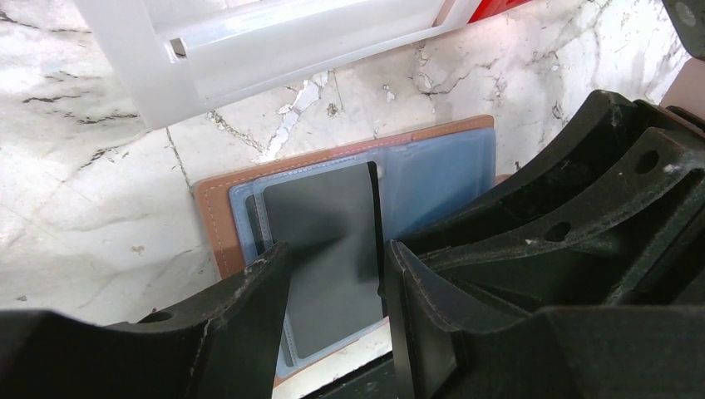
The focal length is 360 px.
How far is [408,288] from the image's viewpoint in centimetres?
9.6

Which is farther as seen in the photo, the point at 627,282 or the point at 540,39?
the point at 540,39

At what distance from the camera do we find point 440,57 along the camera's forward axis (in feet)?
0.579

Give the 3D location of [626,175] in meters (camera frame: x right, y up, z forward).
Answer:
(0.084, 0.009, 0.110)

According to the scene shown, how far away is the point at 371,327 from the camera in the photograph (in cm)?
20.2

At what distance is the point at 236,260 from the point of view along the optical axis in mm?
151

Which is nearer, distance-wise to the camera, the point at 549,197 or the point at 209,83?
the point at 209,83

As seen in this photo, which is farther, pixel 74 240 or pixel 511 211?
pixel 511 211

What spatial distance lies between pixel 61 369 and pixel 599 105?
0.175 meters

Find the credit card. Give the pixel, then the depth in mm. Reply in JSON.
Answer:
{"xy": [328, 241], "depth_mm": 171}

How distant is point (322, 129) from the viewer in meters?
0.156

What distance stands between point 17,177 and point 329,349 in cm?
14.9

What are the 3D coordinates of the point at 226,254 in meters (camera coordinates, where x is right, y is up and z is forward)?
(-0.053, -0.021, 0.148)

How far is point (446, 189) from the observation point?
19.6cm

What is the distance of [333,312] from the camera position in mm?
185

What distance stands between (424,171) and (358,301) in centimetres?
7.7

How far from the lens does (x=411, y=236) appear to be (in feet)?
0.592

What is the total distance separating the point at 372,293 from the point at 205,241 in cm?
9.2
